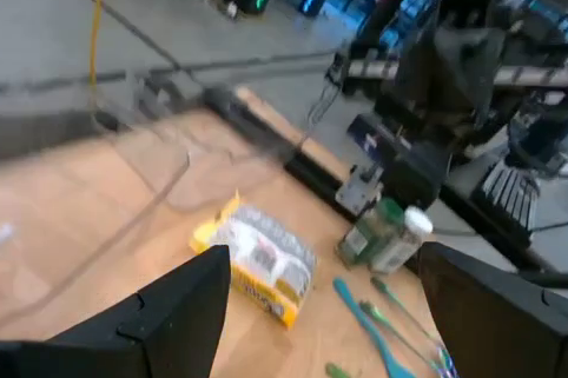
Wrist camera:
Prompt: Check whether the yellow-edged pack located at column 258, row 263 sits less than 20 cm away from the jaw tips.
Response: no

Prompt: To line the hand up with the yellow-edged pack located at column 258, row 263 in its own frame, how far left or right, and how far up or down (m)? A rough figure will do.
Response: 0.04 m to the left, 0.16 m down

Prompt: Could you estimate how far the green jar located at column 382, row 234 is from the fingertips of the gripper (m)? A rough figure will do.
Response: 0.42 m

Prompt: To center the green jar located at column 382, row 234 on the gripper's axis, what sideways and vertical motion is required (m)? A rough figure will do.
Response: 0.11 m to the right, 0.18 m down

